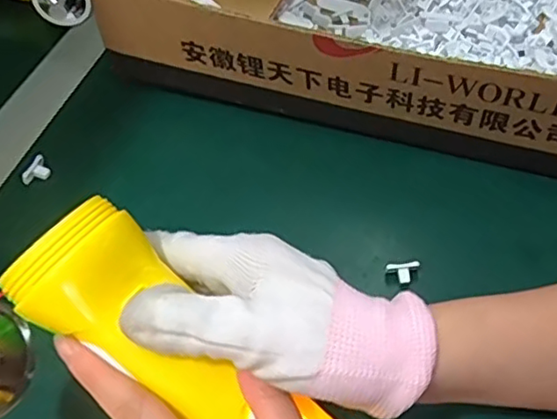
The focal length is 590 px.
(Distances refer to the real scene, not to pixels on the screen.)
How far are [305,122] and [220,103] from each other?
2.60 inches

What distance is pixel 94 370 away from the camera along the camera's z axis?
0.238 meters

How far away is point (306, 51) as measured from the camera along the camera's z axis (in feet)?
1.233

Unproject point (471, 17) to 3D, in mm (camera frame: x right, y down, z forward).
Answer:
(164, -164, 477)

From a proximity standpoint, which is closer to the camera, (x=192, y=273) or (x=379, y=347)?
(x=379, y=347)

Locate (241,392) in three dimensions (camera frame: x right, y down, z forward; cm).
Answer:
(-1.4, 7.3, 24.6)

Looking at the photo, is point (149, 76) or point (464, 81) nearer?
point (464, 81)

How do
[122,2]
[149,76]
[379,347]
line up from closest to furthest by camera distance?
[379,347] → [122,2] → [149,76]

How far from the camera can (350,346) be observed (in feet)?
0.736

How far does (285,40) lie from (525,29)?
208mm

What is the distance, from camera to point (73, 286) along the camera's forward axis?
0.239 meters

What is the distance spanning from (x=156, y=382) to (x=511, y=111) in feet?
0.839

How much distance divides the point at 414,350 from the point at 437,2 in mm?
366

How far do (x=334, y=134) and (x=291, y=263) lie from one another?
20.0 cm

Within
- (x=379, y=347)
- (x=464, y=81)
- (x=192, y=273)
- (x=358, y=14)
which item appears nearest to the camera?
(x=379, y=347)

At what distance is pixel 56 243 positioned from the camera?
0.243 metres

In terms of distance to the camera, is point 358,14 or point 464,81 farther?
point 358,14

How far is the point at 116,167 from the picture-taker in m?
0.426

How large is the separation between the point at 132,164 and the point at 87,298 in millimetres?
201

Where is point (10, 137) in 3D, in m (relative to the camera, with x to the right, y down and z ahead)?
(-0.186, -0.052, 0.446)

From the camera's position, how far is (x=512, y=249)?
35.9cm

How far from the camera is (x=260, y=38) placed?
15.12 inches

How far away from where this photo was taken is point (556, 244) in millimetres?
357
